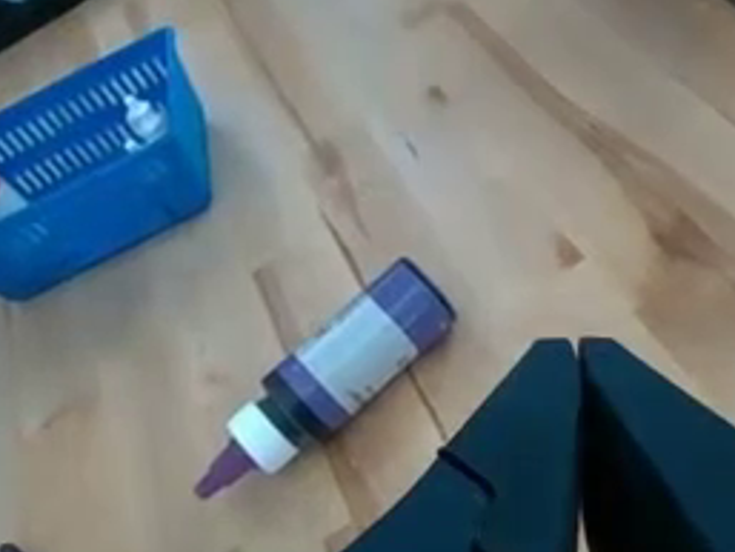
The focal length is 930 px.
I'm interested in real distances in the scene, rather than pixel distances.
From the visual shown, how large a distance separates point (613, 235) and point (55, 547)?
0.882ft

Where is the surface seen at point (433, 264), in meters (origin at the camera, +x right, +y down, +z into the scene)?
(0.031, -0.005, 0.416)

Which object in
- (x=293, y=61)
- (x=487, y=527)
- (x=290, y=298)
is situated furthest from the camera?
(x=293, y=61)

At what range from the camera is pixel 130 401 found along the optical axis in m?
0.452

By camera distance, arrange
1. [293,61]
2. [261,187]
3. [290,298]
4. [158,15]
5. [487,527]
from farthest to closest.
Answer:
[158,15]
[293,61]
[261,187]
[290,298]
[487,527]

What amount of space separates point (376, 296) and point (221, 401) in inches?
3.86

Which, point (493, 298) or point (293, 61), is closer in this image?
point (493, 298)

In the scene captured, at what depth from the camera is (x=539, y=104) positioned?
0.449 metres

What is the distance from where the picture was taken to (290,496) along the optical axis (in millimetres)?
374

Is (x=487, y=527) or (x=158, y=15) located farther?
(x=158, y=15)

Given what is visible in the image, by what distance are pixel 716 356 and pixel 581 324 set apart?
0.056 m

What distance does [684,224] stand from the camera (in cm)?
36.4

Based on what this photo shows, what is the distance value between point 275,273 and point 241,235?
0.040 m

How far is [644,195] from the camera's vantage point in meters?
0.383

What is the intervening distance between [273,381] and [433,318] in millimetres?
66

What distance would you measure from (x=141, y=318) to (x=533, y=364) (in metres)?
0.412

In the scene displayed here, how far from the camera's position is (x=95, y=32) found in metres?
0.730

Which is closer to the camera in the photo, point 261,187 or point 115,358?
point 115,358

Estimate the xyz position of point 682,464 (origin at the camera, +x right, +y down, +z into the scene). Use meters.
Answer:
(0.025, 0.015, 0.070)

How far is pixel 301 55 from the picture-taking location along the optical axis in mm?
577

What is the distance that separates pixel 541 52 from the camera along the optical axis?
1.554 feet

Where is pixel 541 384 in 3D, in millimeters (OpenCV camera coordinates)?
(17, 11, 89)

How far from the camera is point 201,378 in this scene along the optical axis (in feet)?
1.441
